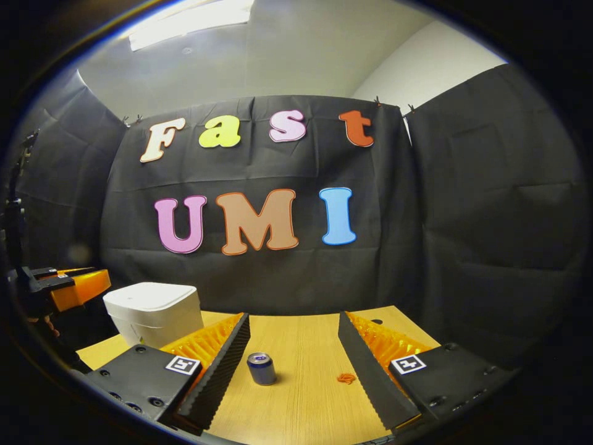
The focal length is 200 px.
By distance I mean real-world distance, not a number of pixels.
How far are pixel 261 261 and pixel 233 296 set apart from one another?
24.8cm

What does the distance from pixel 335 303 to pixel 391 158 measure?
0.91 m

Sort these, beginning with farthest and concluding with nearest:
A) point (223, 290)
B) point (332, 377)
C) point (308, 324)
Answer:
point (223, 290)
point (308, 324)
point (332, 377)

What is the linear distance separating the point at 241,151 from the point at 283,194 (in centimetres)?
34.4

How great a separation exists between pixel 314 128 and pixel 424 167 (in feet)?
2.15

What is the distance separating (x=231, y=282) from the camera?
89.3 cm

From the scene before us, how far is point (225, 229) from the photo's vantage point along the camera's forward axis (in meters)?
0.92

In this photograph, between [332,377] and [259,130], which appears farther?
[259,130]

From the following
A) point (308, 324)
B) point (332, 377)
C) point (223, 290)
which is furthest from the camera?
point (223, 290)

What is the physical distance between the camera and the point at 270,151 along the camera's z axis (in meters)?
0.96

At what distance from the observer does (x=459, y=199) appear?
0.73 meters

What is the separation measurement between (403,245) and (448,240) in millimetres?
253

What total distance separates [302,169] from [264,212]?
296mm

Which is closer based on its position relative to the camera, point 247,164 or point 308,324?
point 308,324

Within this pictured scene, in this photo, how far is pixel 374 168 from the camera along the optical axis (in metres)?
0.99

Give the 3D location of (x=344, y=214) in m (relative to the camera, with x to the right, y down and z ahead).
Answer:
(0.231, -0.049, 0.951)

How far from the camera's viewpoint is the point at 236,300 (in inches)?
35.01

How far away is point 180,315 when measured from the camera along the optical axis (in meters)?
0.34

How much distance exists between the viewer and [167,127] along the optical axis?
0.88 metres

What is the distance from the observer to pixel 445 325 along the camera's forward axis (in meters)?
0.71

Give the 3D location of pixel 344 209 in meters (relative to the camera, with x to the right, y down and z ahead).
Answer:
(0.229, -0.073, 0.953)

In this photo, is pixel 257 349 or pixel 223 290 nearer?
pixel 257 349

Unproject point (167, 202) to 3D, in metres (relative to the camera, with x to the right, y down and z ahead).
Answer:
(-0.648, -0.133, 0.875)
